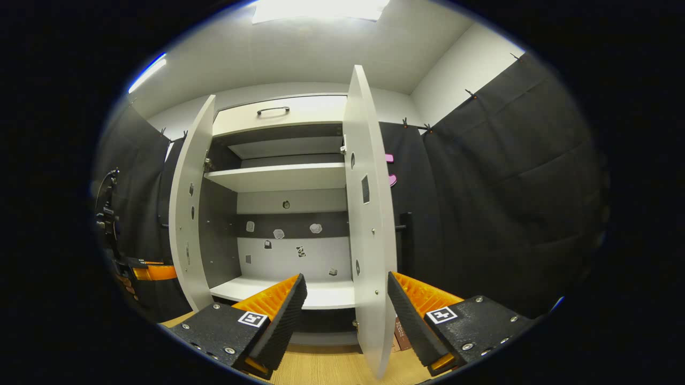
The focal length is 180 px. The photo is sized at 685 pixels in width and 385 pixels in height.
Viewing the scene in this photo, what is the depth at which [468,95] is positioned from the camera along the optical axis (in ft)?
2.692

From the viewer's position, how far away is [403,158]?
97.0cm

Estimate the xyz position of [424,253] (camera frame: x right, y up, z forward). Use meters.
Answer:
(0.440, -0.351, 0.815)

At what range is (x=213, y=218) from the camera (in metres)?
0.473

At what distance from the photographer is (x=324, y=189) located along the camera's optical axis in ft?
2.399

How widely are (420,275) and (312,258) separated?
59.3 centimetres

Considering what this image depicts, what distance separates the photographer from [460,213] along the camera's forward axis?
29.50 inches

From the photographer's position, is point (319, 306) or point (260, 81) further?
point (260, 81)

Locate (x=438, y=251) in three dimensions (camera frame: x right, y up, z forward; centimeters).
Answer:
(53.9, -35.0, 81.9)

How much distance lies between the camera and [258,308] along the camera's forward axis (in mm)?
79

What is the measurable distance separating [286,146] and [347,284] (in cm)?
66.8

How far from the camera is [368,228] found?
9.61 inches

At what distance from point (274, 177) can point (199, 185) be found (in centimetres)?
26.6

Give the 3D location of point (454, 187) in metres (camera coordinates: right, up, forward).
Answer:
(0.614, 0.058, 0.802)

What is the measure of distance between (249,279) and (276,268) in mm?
138

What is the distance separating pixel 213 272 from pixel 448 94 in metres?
2.024

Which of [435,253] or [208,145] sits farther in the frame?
[435,253]

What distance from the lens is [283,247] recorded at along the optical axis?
658mm

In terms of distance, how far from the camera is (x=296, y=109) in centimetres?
50.4

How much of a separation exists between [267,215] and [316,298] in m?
0.427

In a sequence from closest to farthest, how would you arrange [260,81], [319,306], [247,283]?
[319,306] → [247,283] → [260,81]

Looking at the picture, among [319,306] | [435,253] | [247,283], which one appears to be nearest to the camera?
[319,306]

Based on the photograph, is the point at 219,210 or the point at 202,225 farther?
the point at 219,210
